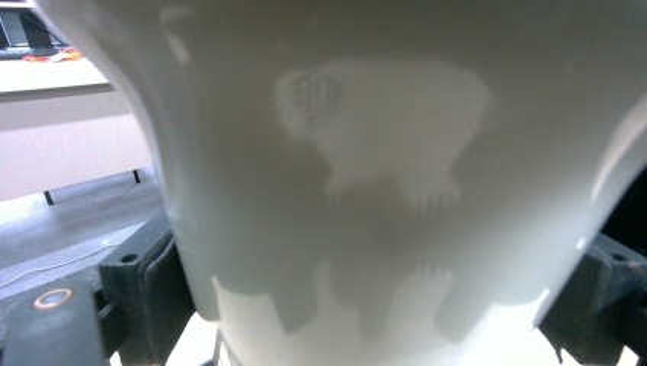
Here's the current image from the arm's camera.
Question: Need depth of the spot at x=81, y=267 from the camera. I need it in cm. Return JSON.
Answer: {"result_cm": 132.7}

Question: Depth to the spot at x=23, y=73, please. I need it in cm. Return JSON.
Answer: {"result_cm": 107.1}

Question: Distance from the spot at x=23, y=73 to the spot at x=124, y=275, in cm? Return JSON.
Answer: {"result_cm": 142.6}

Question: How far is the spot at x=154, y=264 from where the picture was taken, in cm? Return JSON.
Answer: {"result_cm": 6.7}

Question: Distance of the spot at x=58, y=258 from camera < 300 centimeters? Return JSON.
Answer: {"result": true}

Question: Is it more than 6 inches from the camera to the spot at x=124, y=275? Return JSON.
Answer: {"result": false}

